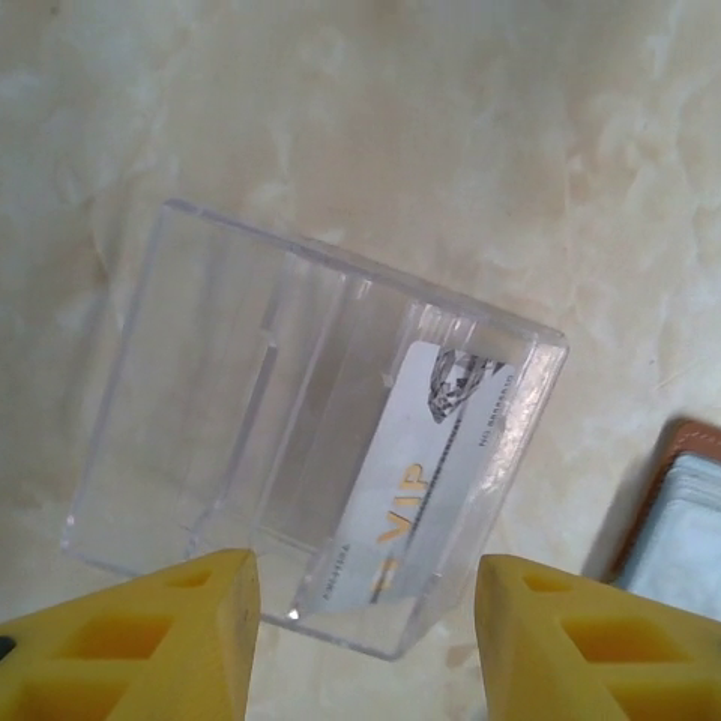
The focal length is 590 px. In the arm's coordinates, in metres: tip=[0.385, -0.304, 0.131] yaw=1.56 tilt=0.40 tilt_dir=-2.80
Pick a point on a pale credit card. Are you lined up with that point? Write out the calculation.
Pale credit card: pixel (440, 424)
Spot straight below the gripper: (407, 459)
Offset right in the image ≈ 0.010 m
Offset up in the image ≈ 0.009 m
Image right, in the arm's axes = (cos(yaw), sin(yaw)) = (cos(1.56), sin(1.56)) = (0.011, 1.000)
Image up, in the arm's axes = (-sin(yaw), cos(yaw)) = (-1.000, 0.011)
Move = offset right × image right + offset up × image up = 0.010 × (0.011, 1.000) + 0.009 × (-1.000, 0.011) = (-0.009, 0.010) m
Target = tip + move = (0.385, -0.304) + (-0.009, 0.010) = (0.376, -0.294) m
Length of the move = √((-0.009)² + 0.010²) = 0.013 m
Lined up (within 0.02 m)? 0.013 < 0.02, so yes
